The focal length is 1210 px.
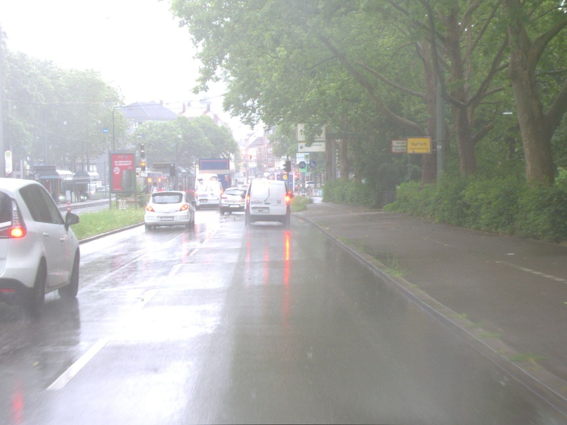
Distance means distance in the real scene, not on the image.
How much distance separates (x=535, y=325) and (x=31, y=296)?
18.0 feet

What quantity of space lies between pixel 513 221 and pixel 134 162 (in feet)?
94.9

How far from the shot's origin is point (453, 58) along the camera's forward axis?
4425 cm

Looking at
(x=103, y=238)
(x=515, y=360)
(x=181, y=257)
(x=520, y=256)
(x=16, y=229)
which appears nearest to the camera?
(x=515, y=360)

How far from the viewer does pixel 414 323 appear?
46.6m

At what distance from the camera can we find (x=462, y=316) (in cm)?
1411

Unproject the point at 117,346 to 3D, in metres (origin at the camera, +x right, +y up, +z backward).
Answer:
(-1.64, -1.32, -12.01)

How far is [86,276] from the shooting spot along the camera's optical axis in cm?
1650

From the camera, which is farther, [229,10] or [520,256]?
[229,10]

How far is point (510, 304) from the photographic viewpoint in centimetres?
1525

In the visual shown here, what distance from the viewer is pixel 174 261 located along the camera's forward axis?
44156 mm

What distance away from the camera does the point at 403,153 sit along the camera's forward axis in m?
57.0

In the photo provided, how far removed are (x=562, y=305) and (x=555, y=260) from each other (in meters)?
7.77

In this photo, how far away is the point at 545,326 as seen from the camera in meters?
12.5

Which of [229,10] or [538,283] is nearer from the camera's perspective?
[538,283]

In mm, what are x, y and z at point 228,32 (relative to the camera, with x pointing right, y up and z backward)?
(-1845, 6044, -40937)

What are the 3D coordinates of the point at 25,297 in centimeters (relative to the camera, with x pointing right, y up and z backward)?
(-284, -93, -1338)

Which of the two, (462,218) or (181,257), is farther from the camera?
(181,257)

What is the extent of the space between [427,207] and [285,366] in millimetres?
42185

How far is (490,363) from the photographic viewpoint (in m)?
11.2

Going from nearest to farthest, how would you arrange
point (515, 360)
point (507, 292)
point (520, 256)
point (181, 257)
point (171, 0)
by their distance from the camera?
point (515, 360) → point (507, 292) → point (520, 256) → point (181, 257) → point (171, 0)

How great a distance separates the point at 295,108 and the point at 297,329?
17.9 m

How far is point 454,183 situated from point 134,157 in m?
20.0
